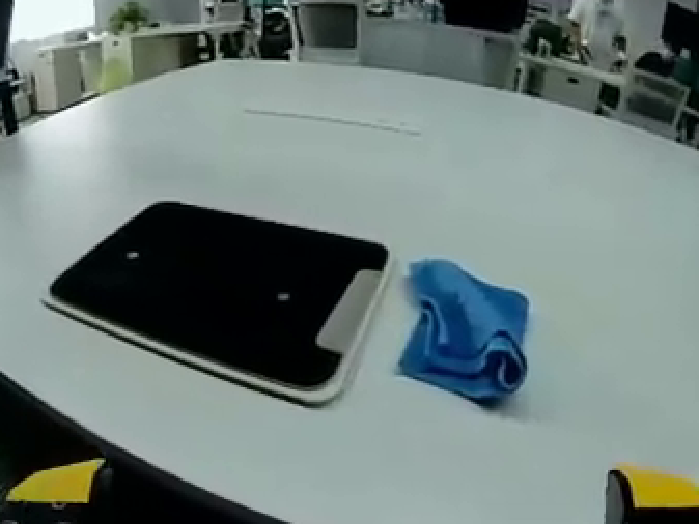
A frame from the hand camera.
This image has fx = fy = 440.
Looking at this photo, what's the depth of the spot at (650, 458)? No need to be exact. Don't use digits.
eighteen centimetres
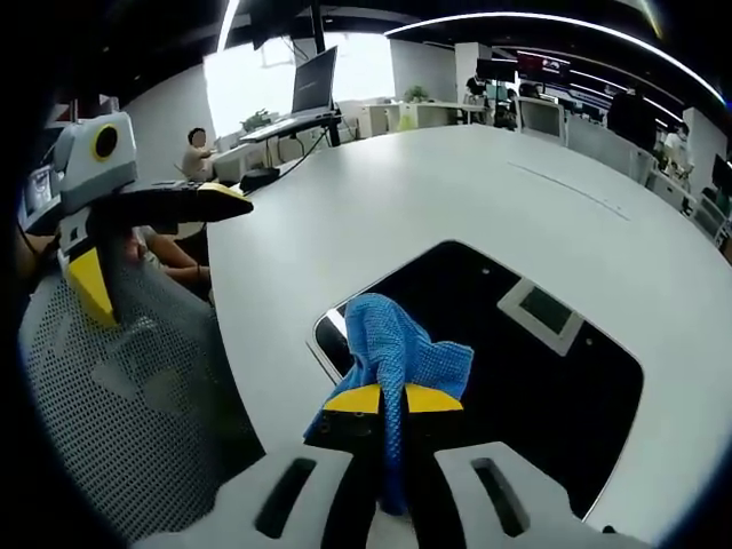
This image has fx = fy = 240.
Looking at this photo, what's the depth of the spot at (252, 410)? No need to be exact. Don't use digits.
twelve centimetres
